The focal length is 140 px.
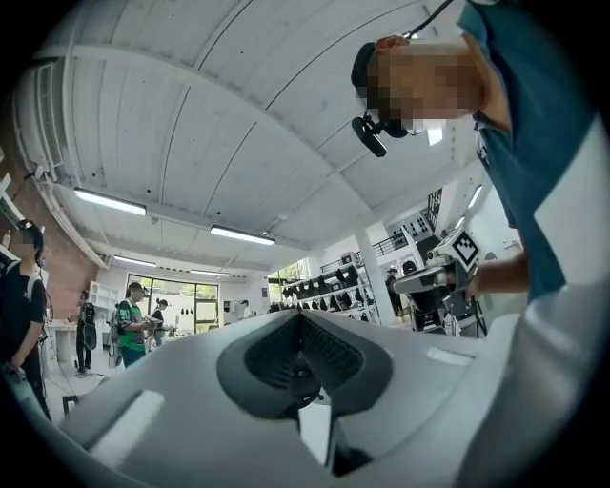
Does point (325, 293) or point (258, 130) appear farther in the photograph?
point (325, 293)

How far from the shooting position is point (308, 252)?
4.140m

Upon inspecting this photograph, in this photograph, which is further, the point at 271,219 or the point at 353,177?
the point at 271,219

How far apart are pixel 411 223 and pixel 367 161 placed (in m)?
10.170

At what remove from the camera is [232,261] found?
4.294 meters

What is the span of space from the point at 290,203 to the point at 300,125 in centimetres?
130.5

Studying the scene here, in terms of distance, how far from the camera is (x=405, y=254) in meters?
7.427

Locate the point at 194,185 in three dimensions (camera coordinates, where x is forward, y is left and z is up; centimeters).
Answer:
(167.4, 149.6, 80.1)

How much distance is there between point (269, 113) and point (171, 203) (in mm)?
2024

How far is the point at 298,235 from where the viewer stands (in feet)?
11.668

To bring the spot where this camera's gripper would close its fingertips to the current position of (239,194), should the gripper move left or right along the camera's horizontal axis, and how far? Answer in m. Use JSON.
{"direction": "left", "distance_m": 0.950}

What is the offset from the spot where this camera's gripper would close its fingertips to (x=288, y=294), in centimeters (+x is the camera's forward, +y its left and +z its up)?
(336.8, 33.8, -125.1)

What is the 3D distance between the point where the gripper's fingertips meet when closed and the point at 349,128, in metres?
1.938

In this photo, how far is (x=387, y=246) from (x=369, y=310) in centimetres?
802.7

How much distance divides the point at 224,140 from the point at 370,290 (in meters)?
3.440

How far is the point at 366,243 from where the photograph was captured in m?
3.002

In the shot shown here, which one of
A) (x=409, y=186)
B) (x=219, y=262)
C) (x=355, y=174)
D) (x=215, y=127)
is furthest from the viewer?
(x=219, y=262)

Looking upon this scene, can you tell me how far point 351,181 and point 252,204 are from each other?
66.13 inches

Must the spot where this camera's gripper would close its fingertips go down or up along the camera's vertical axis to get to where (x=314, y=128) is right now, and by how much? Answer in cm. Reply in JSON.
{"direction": "up", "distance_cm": 131.1}

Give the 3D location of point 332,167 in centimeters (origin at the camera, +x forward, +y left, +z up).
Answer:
(175.7, -40.7, 99.5)

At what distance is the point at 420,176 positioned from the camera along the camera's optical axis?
2.197 m

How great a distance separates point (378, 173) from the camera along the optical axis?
209.3 centimetres

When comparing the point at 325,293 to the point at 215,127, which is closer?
the point at 215,127

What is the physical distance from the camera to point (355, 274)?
2.415 m

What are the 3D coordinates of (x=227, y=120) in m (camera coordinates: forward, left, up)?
(1.096, 0.747, 1.231)

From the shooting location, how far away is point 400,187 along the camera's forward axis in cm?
245.3

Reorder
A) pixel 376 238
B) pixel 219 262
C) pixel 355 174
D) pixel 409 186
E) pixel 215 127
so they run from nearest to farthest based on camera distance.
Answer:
pixel 215 127 → pixel 355 174 → pixel 409 186 → pixel 219 262 → pixel 376 238
